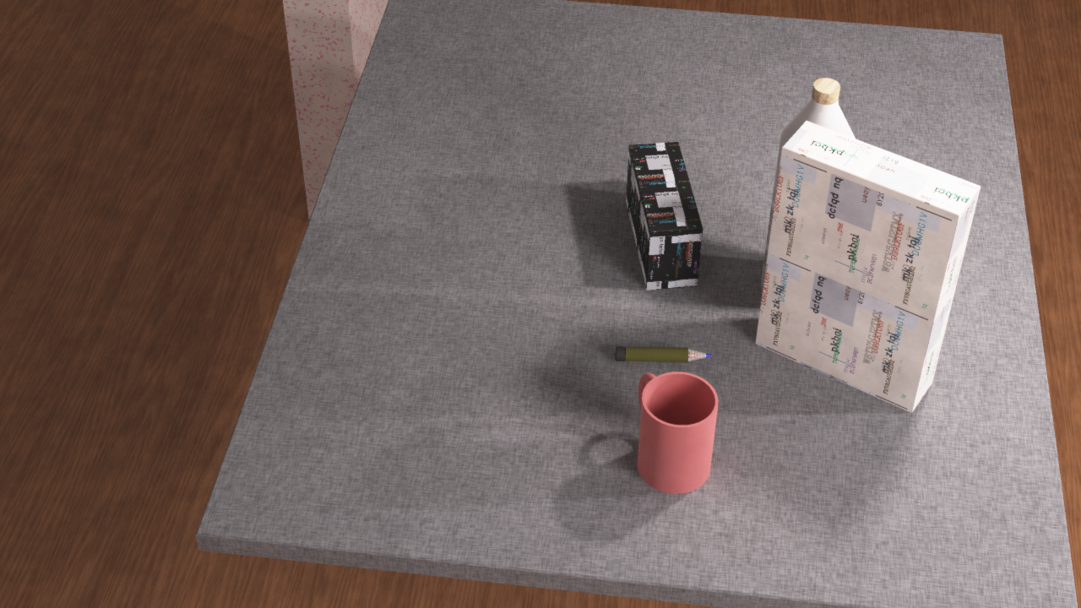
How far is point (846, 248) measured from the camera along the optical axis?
181.5 cm

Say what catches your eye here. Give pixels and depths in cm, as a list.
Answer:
- mug [676, 446]: 176.3 cm
- marker [658, 354]: 195.4 cm

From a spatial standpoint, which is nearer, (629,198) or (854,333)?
(854,333)

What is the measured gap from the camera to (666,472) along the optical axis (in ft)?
5.889

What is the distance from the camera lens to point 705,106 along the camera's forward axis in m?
2.341

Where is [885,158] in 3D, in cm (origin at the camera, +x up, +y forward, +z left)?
(15.8, 176.7, -37.4)

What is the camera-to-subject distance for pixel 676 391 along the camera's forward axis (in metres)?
1.819

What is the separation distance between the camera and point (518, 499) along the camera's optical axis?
1.810 m

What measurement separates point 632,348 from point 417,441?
28.6 centimetres

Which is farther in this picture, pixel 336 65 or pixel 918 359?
pixel 336 65

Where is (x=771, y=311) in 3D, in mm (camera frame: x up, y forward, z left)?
(-9, 1940, -275)

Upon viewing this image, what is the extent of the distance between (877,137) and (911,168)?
549 millimetres

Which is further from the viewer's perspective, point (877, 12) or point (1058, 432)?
point (877, 12)

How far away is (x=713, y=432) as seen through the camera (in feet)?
5.851

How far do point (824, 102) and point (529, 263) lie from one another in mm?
452

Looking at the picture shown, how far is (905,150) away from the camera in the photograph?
2.270 meters

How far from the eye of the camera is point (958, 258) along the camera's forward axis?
1.783 meters

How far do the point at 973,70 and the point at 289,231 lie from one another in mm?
1436
